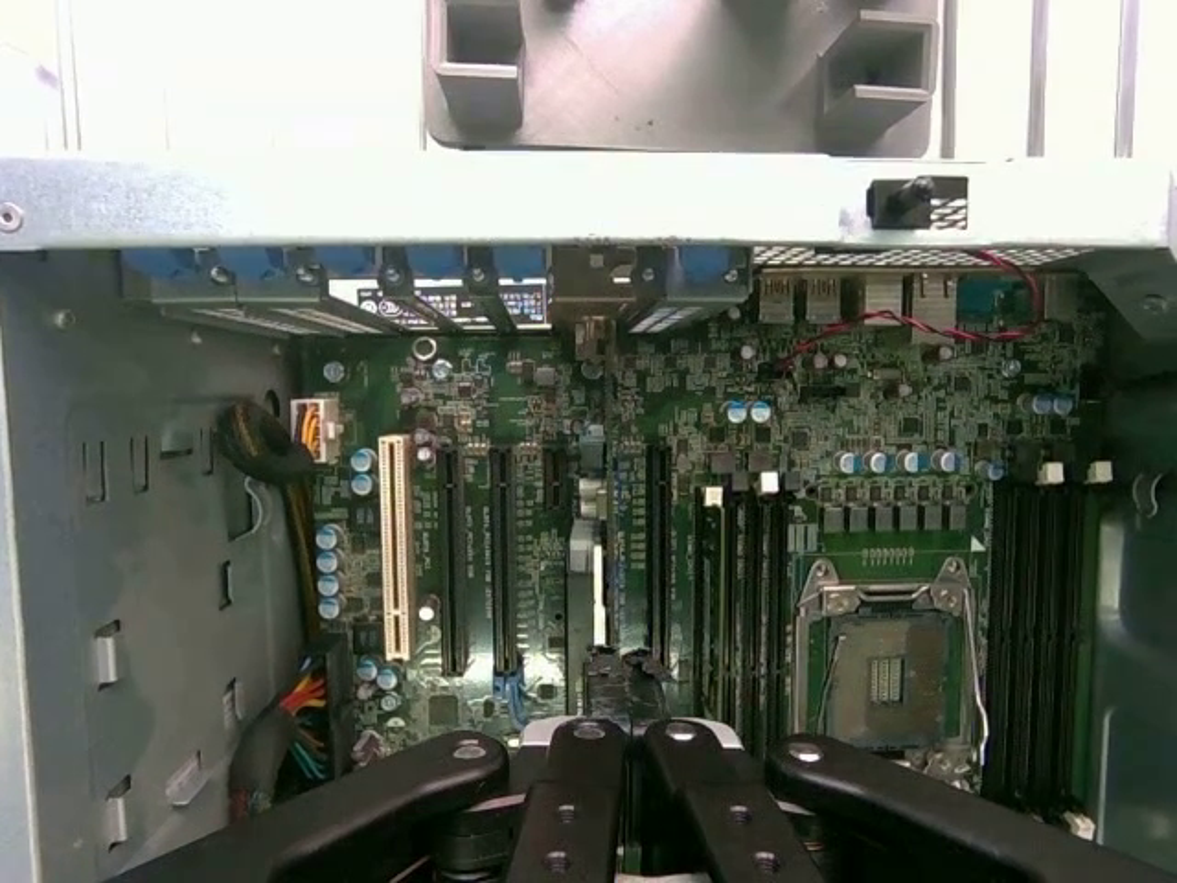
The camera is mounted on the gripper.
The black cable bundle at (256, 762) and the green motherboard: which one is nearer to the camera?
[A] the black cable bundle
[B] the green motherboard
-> A
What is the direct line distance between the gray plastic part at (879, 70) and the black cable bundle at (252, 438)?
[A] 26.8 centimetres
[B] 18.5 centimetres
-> A
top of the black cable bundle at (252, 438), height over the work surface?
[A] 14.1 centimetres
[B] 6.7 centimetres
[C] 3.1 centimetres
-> B
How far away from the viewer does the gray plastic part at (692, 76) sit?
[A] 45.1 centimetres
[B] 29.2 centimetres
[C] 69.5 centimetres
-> B
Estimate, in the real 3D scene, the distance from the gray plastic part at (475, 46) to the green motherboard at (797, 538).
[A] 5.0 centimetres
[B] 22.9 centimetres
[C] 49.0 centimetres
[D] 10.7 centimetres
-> B
